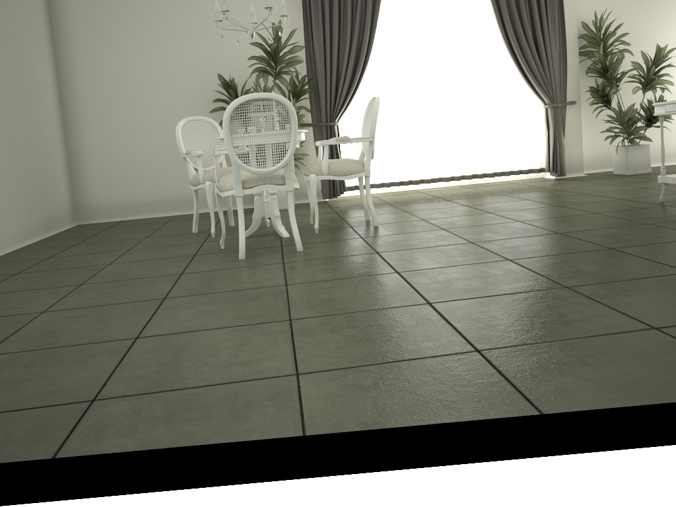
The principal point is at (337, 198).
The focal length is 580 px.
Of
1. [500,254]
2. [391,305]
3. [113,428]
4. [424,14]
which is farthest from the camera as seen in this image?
[424,14]

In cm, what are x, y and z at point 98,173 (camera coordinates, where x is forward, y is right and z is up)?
(692, -285, 29)

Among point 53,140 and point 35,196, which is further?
point 53,140

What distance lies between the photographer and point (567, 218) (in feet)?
14.2

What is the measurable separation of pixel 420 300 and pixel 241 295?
2.97 feet

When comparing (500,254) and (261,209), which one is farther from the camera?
(261,209)

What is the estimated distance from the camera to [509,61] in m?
7.36

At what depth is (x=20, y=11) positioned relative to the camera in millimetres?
5889

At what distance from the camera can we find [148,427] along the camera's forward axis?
1546 millimetres

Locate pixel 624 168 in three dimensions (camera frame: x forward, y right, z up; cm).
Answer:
(724, 355, 38)

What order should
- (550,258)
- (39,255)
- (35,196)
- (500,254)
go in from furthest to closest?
(35,196)
(39,255)
(500,254)
(550,258)

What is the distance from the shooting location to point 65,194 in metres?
6.66

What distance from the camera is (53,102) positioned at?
258 inches

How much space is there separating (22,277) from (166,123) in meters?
3.43

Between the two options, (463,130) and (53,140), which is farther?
(463,130)

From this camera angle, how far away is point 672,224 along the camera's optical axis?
376cm

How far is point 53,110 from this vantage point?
6.54 metres

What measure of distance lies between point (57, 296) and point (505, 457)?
2643mm

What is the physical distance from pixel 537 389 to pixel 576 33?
22.7ft

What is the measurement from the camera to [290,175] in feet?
12.8

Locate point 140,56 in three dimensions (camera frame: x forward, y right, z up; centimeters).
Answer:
(686, -232, 167)

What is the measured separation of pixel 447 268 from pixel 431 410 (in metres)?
1.61

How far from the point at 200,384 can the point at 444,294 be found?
1.19 metres
